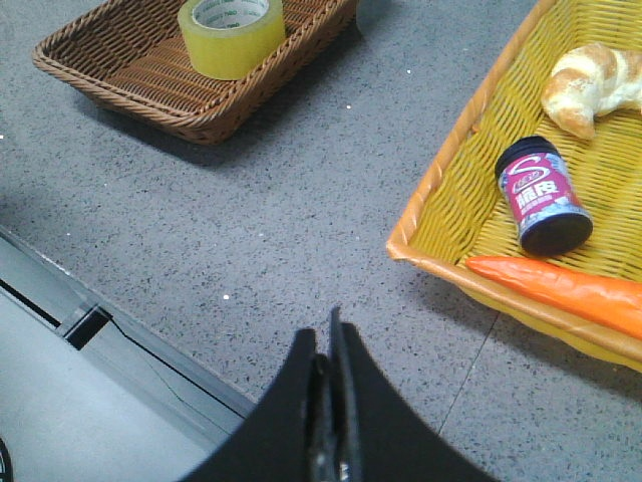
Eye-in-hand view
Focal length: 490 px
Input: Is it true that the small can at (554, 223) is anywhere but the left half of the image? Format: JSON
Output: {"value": "yes"}
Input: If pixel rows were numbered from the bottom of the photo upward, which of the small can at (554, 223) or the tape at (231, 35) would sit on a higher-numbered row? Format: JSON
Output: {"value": "the tape"}
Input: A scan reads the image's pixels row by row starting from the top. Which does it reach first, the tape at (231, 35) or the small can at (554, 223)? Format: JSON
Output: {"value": "the tape"}
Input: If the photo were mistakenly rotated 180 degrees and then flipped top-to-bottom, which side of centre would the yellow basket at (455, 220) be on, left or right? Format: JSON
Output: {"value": "left"}
